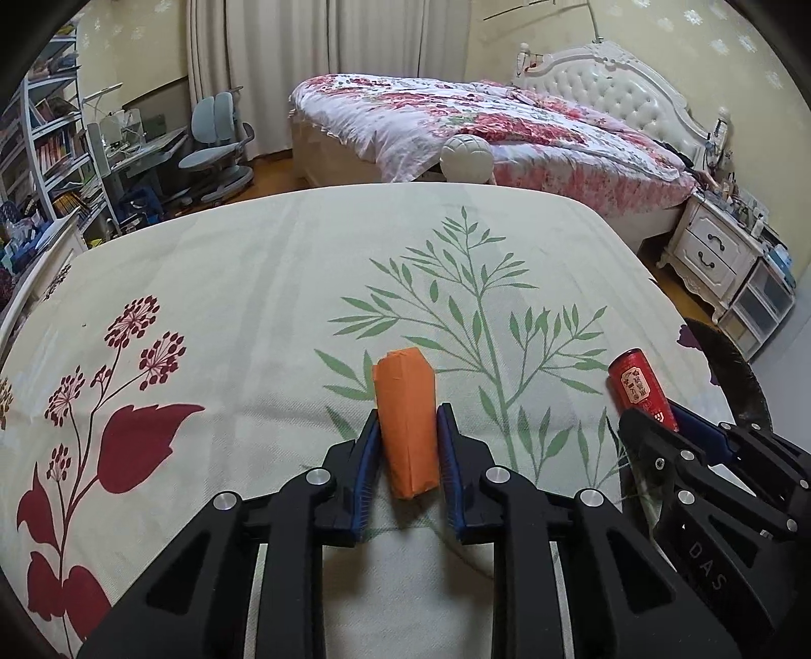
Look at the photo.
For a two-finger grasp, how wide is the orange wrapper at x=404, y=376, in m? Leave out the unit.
0.019

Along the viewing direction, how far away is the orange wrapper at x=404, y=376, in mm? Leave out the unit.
102

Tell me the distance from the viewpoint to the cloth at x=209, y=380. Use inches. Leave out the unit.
5.4

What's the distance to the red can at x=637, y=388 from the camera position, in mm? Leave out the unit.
121

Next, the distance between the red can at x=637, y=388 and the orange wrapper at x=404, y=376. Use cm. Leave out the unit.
11.6

